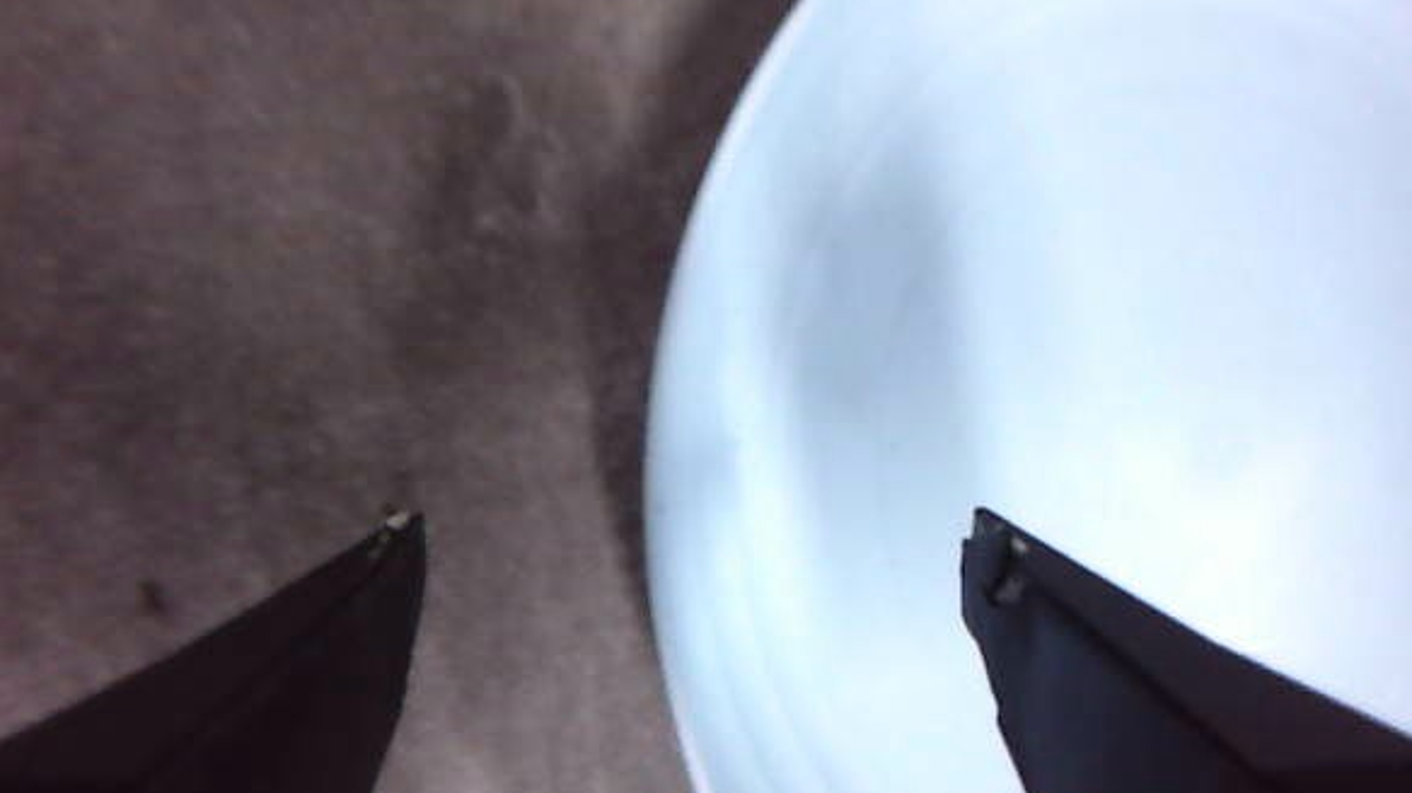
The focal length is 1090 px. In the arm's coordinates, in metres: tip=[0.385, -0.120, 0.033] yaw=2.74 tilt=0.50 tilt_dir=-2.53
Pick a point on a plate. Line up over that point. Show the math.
Plate: at (1067, 242)
Where the gripper would land: (675, 540)
Error right in the image ≈ 0.066 m
Error up in the image ≈ 0.042 m
Image right, in the arm's axes = (cos(yaw), sin(yaw)) = (cos(2.74), sin(2.74)) = (-0.920, 0.391)
Image up, in the arm's axes = (-sin(yaw), cos(yaw)) = (-0.391, -0.920)
Move = error right × image right + error up × image up = 0.066 × (-0.920, 0.391) + 0.042 × (-0.391, -0.920) = (-0.077, -0.013) m
Goal = tip + move = (0.385, -0.120) + (-0.077, -0.013) = (0.308, -0.133) m
Distance to move = √((-0.077)² + (-0.013)²) = 0.078 m
Lined up before the move (within 0.02 m)? 0.078 ≥ 0.02, so no
